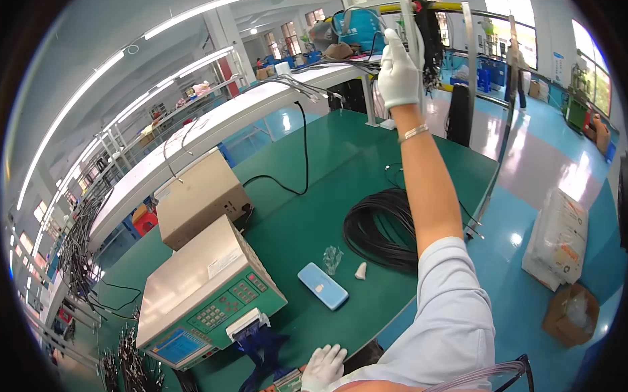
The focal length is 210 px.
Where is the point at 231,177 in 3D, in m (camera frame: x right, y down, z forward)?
(-0.370, -0.085, 0.868)

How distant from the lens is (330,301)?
1.603 ft

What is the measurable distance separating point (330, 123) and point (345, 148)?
42.3 cm

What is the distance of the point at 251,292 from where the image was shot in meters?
0.400

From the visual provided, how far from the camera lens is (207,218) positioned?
761mm

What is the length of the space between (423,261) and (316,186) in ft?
2.162

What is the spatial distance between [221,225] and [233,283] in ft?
0.868

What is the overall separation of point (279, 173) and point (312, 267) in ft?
1.846

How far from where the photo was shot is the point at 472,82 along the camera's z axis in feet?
2.266

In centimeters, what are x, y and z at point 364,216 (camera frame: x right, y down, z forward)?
(17.3, 7.1, 69.4)

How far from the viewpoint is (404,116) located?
301 mm

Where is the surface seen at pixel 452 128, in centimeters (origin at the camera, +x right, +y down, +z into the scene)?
(76.0, -38.2, 90.4)

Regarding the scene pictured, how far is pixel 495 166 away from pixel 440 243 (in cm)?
98.7

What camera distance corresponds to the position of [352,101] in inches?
67.15

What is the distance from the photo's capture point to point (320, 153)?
1036 mm

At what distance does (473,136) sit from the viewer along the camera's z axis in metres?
3.655

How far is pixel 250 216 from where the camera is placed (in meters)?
0.849
